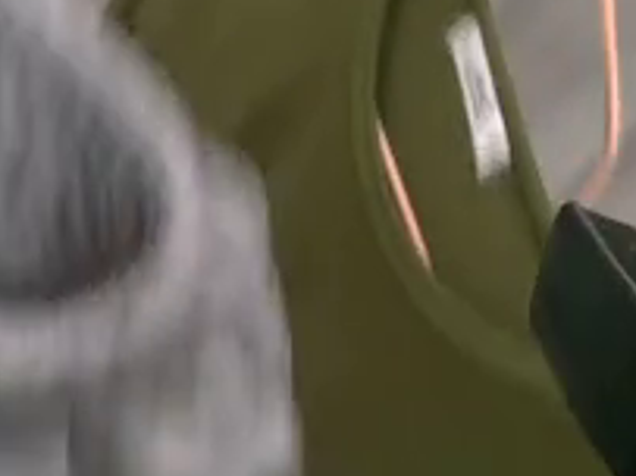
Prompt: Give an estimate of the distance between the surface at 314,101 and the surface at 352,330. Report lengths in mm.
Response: The distance of the surface at 314,101 from the surface at 352,330 is about 111 mm.

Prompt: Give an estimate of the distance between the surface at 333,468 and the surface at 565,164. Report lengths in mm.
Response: The distance of the surface at 333,468 from the surface at 565,164 is about 808 mm.

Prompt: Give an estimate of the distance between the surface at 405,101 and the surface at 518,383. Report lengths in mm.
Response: The distance of the surface at 405,101 from the surface at 518,383 is about 131 mm.

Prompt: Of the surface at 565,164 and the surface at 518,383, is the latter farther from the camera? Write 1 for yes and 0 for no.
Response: 0

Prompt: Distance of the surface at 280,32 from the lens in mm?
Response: The depth at the surface at 280,32 is 495 mm.

